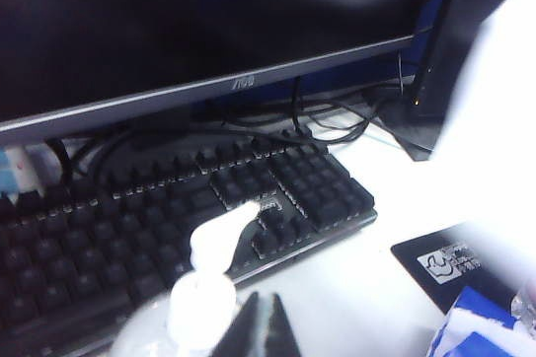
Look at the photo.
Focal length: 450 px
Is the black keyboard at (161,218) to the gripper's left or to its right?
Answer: Left.
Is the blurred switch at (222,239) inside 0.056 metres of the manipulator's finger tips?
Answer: No.
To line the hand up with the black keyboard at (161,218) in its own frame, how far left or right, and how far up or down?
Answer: Left by 0.110 metres and down by 0.162 metres.
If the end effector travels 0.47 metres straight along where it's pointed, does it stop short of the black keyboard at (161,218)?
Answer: No.
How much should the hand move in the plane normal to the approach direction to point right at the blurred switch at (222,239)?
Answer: Left by 0.029 metres and down by 0.060 metres.
